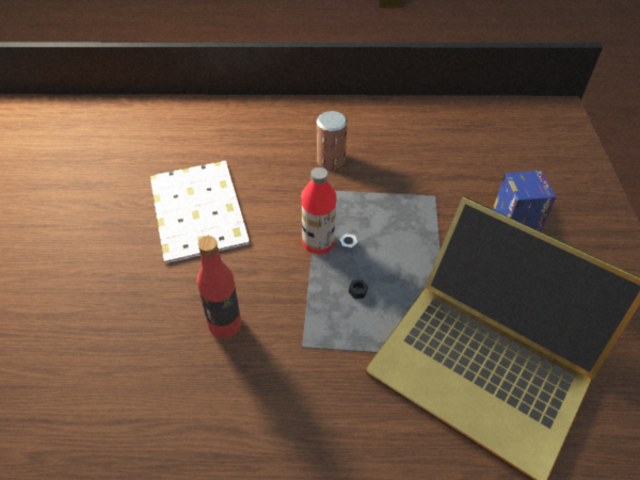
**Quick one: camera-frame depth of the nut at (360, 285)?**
1105 millimeters.

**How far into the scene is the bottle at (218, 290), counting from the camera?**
933 millimeters.

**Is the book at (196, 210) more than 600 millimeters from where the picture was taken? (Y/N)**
Y.

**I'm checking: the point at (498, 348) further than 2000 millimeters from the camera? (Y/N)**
N.

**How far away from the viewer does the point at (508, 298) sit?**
1018 millimeters.

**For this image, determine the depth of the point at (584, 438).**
933 millimeters.

